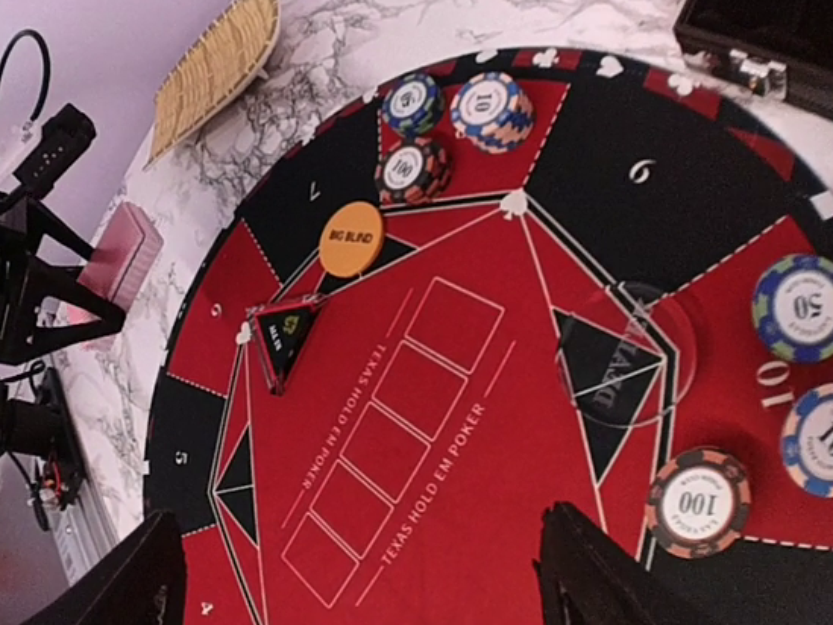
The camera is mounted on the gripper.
does the gripper need to shift right to line up with the black hinged case located at x=783, y=43
Reply YES or NO.
=> YES
I'd like the distance from the camera to the black hinged case located at x=783, y=43. Tell me briefly.
=> About 15.9 centimeters from the camera.
30 centimeters forward along the gripper axis — would that still leave it short of the orange disc located at x=351, y=240? Reply YES or NO.
=> NO
